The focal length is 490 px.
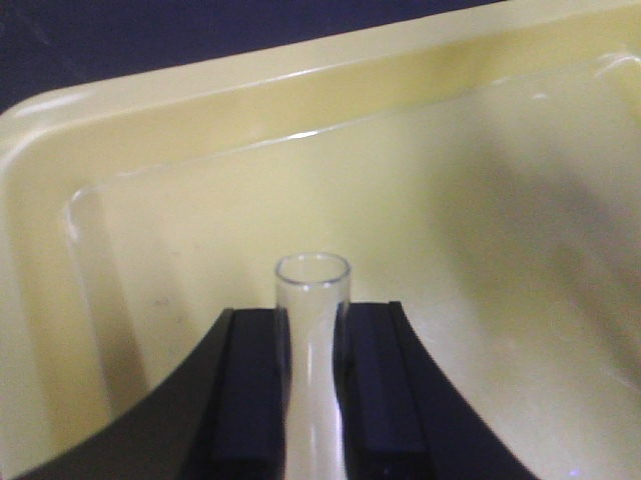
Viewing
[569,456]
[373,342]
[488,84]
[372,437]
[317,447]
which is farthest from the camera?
[488,84]

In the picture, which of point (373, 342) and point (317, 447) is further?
point (317, 447)

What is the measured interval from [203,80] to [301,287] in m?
0.105

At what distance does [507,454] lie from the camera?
66mm

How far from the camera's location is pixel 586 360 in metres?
0.208

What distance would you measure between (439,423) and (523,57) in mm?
214

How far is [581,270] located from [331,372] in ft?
0.529

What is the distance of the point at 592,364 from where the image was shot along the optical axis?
0.208 m

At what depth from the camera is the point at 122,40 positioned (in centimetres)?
21.3

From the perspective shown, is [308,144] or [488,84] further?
[488,84]

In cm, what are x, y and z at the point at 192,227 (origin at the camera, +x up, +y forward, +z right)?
(-0.3, 19.7, -4.7)

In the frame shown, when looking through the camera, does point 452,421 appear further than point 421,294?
No

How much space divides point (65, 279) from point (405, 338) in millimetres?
128

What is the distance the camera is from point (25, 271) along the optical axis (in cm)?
15.6

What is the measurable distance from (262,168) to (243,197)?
0.015 metres

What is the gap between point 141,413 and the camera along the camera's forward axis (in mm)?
71

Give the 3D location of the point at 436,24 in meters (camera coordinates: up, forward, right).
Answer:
(0.083, 0.210, 0.053)

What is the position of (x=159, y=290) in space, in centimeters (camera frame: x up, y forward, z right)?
(-2.7, 18.7, -5.7)

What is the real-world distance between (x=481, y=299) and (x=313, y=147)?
9.6cm

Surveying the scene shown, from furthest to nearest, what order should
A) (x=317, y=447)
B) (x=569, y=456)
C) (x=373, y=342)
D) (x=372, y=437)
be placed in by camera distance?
(x=569, y=456), (x=317, y=447), (x=373, y=342), (x=372, y=437)

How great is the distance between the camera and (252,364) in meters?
0.088

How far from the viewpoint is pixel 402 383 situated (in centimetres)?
8.1

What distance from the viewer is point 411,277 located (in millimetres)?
208
